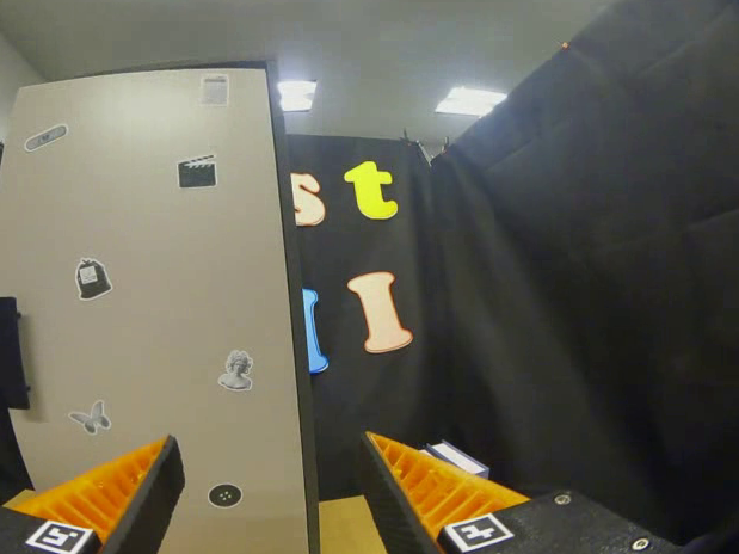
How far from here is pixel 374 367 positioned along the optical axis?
115.7 centimetres

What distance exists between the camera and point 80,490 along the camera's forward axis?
0.076 m

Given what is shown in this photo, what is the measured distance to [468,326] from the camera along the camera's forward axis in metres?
1.111

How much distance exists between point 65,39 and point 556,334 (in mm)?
3111

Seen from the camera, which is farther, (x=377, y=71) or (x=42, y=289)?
(x=377, y=71)

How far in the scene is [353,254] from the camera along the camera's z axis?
49.99 inches

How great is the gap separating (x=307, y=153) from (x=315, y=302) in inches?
24.76

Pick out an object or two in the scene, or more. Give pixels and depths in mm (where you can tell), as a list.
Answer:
- dark handle (11,352)
- tall light grey cabinet (158,308): 316 mm

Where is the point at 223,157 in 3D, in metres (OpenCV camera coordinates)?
(-0.144, -0.143, 0.362)

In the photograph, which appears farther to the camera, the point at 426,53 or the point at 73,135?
the point at 426,53

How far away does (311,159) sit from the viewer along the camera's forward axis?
52.80 inches

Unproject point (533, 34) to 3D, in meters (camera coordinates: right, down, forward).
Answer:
(1.420, -2.067, 2.243)

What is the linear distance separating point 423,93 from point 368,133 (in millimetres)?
839

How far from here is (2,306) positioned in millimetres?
244

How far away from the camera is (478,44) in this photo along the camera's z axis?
2.443 meters

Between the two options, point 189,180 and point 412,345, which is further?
point 412,345

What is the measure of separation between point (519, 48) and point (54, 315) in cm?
342.8

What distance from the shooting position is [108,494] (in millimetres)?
82
